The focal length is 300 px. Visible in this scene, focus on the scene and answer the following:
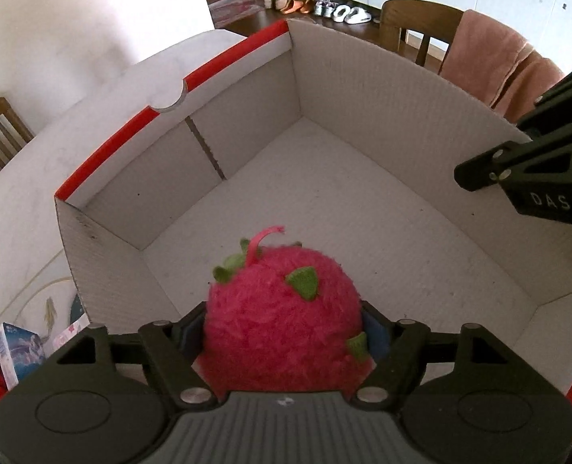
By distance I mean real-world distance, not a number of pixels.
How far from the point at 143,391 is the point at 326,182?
21.5 cm

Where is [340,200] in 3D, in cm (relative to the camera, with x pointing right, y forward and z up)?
(4.3, 23.5, 2.5)

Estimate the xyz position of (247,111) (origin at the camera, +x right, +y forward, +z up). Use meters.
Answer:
(-0.030, 0.220, 0.094)

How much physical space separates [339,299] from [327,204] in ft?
0.43

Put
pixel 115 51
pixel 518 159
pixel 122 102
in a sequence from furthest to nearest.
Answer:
pixel 115 51, pixel 122 102, pixel 518 159

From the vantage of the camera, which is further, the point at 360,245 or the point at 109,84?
the point at 109,84

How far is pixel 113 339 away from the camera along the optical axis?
0.267 ft

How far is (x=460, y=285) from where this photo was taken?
0.19 metres

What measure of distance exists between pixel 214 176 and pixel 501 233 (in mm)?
225

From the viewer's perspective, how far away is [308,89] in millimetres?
236

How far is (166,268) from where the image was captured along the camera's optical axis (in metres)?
0.23

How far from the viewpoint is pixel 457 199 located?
0.617 ft

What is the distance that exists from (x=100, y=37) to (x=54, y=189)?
2.895 feet

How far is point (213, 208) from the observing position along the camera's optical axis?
247 millimetres

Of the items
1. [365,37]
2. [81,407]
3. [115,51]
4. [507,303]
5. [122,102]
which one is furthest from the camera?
[365,37]

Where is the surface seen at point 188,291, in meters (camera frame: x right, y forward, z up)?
(-0.074, 0.216, -0.045)

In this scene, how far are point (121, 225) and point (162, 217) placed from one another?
37 millimetres

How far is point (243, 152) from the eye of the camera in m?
0.25

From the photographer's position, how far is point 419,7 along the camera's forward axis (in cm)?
39.7

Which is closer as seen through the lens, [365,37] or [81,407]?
[81,407]

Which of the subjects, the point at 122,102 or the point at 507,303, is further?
the point at 122,102

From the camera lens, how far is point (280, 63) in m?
0.21
